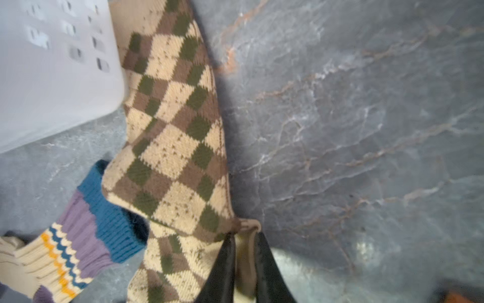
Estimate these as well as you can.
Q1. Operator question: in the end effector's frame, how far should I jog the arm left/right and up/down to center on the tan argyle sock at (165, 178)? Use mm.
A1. left 45 mm, up 30 mm

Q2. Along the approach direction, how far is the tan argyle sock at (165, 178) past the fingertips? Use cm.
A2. 1.7 cm

